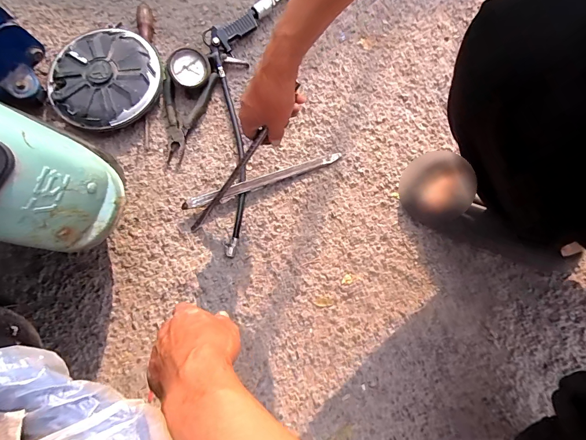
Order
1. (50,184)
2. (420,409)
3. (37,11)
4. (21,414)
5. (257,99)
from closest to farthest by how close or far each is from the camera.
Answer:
(21,414)
(50,184)
(257,99)
(420,409)
(37,11)

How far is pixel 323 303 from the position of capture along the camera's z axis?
1.863 feet

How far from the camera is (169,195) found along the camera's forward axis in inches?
23.66

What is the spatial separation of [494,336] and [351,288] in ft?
0.799

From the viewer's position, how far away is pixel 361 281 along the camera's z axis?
57.6 cm

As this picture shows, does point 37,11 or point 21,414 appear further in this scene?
point 37,11

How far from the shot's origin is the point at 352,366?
55.0 cm

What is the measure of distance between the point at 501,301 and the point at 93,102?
0.778m

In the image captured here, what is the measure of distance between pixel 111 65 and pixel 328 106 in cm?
39.6

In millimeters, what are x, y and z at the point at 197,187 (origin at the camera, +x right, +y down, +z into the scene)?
(-171, -58, 606)

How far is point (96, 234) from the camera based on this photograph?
1.149ft

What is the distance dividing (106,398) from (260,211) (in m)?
0.413

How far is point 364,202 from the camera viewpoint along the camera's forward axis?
605 millimetres

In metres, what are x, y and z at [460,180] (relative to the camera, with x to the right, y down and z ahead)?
(0.287, -0.067, 0.580)

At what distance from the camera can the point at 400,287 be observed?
574mm

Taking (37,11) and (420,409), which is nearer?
(420,409)

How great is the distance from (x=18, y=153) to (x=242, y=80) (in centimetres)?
44.6

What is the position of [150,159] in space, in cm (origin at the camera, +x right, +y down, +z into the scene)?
(-25.9, -11.0, 61.3)

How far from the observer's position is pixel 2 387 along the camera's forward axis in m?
0.186

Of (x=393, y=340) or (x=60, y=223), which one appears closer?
(x=60, y=223)

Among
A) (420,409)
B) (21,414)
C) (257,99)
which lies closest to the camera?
(21,414)

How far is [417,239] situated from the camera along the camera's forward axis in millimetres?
587

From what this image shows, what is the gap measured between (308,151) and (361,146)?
0.325ft
